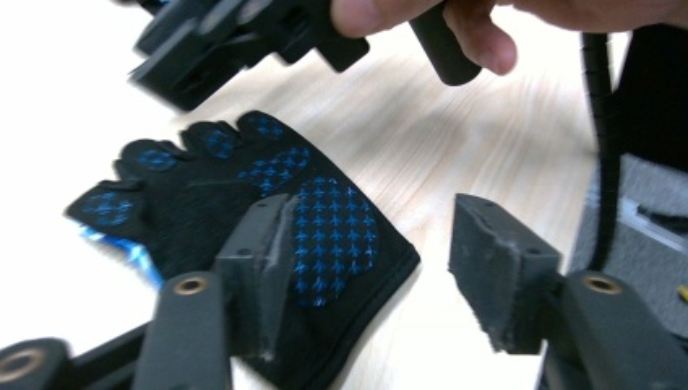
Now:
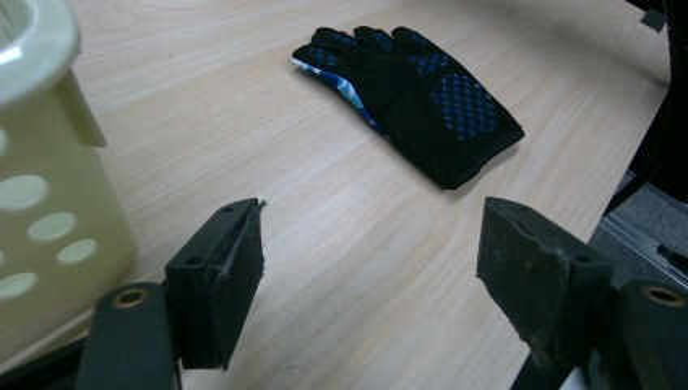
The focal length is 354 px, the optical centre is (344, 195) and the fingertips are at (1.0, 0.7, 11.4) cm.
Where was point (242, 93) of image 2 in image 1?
out of view
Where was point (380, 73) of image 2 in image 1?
[191, 223]
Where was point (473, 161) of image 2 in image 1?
[335, 345]
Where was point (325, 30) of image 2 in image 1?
[138, 144]
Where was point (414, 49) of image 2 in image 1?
[263, 147]
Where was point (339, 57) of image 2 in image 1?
[138, 202]
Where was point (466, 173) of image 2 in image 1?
[327, 372]
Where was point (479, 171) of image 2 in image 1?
[347, 358]
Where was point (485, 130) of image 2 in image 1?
[361, 270]
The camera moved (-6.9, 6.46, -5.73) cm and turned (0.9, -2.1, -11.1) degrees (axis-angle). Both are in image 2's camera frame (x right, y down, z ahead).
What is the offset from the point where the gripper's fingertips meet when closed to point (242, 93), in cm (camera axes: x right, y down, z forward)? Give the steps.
Same point in image 1: out of view, so can't triangulate
Depth ≈ 17.6 cm
Right of the camera = (x - centre x) × depth / focal length = (242 - 344) × 17.6 / 354 = -5.1 cm
Down from the camera = (y - centre y) × depth / focal length = (93 - 195) × 17.6 / 354 = -5.1 cm
Offset = (right, down, depth) - fingertips = (-5.1, -5.1, 17.6) - (1.0, 0.7, 11.4) = (-6.1, -5.8, 6.2) cm
Would closing now pinch that exact spot? no
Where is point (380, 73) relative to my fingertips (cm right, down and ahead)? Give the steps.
Same point in image 1: (191, 223)
Lens distortion: small
Without the rotation = (191, 223) rotated by (-0.9, 2.1, 11.1) degrees = (203, 200)
Disparity in x = 203 - 380 = -177 px
Pixels from centre = 203 - 344 = -141 px
Depth = (focal length × move right - pixels from centre × move ahead) / disparity = (354 × (-6.9) - (-141) × (-5.73)) / (-177) = (-2442.6 - 807.93) / (-177) = -3250.53 / (-177) = 18.4 cm
Right of the camera = (x - centre x) × depth / focal length = (380 - 344) × 18.4 / 354 = 1.9 cm
Down from the camera = (y - centre y) × depth / focal length = (73 - 195) × 18.4 / 354 = -6.3 cm
Offset = (right, down, depth) - fingertips = (1.9, -6.3, 18.4) - (1.0, 0.7, 11.4) = (0.9, -7.0, 7.0) cm
Would closing now pinch that exact spot? no
